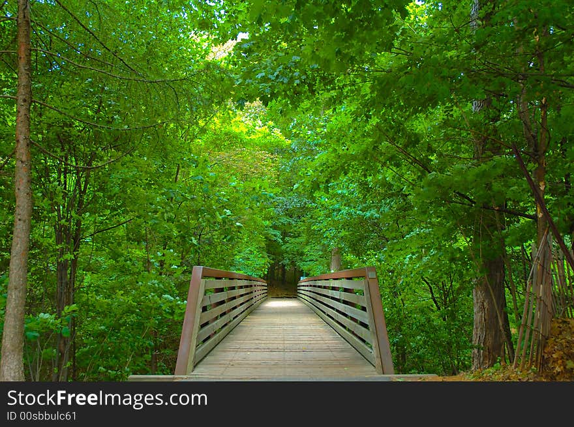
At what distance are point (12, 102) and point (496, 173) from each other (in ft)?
19.6

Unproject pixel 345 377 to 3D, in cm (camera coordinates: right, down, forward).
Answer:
(59, 166, 377)

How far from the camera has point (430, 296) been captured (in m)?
9.69

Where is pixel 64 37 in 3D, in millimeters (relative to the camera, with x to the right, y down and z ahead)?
(-2891, -2292, 4855)

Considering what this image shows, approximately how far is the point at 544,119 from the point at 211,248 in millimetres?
7232

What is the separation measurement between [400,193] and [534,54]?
3.85m

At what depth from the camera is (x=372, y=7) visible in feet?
10.4

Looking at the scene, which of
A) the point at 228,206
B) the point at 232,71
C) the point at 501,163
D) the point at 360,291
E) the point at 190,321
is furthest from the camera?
the point at 228,206

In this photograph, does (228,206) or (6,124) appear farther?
(228,206)

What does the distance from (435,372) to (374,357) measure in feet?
20.8

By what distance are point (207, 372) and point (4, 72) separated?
15.0 ft

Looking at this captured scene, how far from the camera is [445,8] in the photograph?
4941mm

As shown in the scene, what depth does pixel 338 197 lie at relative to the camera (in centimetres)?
1026

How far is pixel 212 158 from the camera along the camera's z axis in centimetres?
1298

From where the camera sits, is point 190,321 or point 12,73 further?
point 12,73

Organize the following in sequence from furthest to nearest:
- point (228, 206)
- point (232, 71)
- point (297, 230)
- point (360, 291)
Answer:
point (297, 230) > point (228, 206) > point (360, 291) > point (232, 71)

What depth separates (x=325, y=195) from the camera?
35.0 feet

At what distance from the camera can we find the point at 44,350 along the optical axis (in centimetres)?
491

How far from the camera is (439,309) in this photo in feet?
29.2

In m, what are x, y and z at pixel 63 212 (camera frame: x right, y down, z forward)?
(-3.42, -0.01, 5.71)

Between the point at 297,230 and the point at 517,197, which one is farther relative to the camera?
the point at 297,230

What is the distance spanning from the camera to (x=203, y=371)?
4051mm

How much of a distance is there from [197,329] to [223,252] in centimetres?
522
